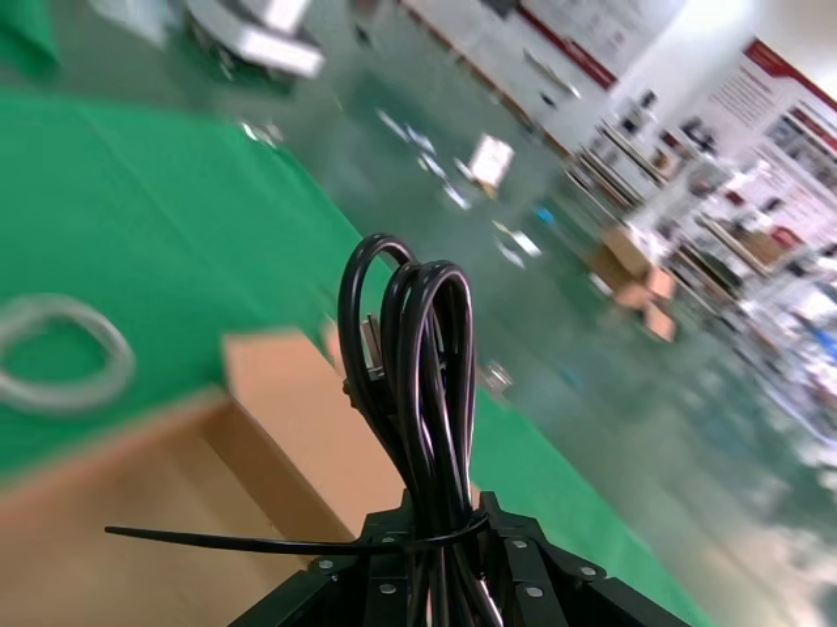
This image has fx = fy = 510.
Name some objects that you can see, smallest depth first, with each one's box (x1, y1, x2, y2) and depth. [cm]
brown cardboard box: [0, 389, 305, 627], 29.4 cm
white cable coil: [0, 294, 135, 414], 37.4 cm
open cardboard box: [0, 333, 403, 627], 38.3 cm
open cardboard box: [589, 227, 675, 341], 391.9 cm
brown cardboard box: [589, 227, 651, 293], 396.6 cm
wall poster: [679, 40, 837, 247], 567.9 cm
brown cardboard box: [740, 233, 787, 266], 572.0 cm
wall poster: [519, 0, 688, 89], 607.3 cm

